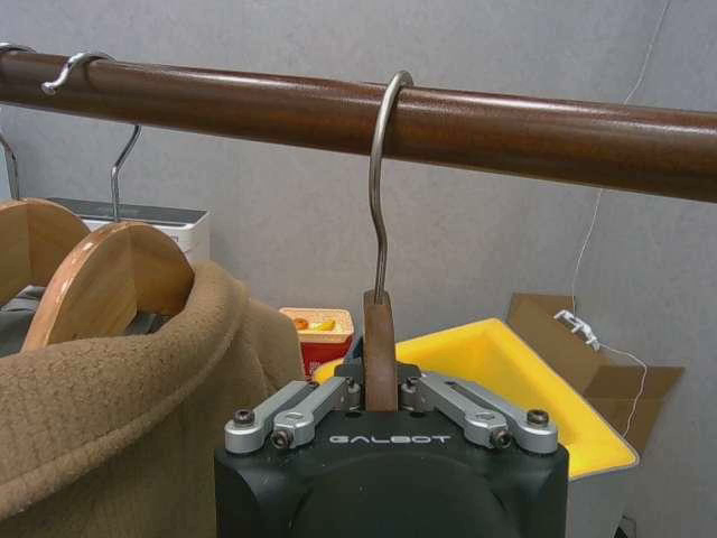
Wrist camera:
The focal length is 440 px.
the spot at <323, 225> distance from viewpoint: 1.77 metres
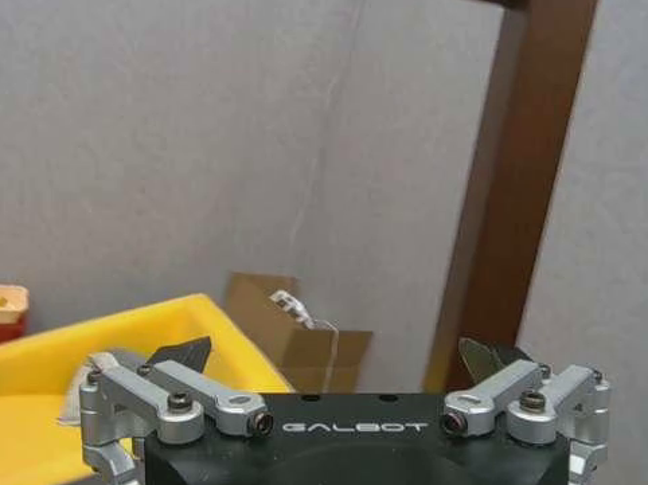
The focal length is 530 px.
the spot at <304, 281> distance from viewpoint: 2.23 metres
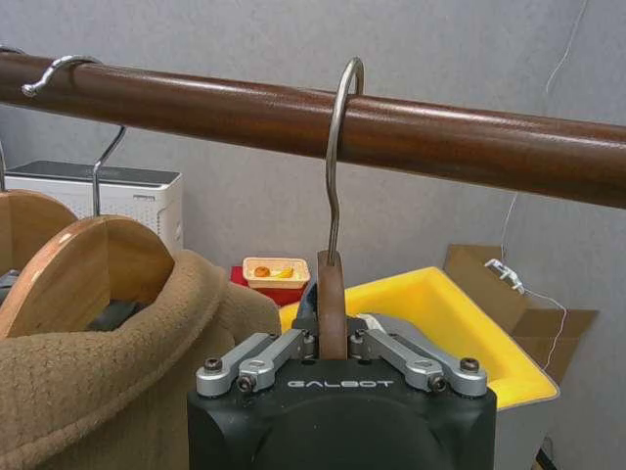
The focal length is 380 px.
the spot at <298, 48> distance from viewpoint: 1.54 metres
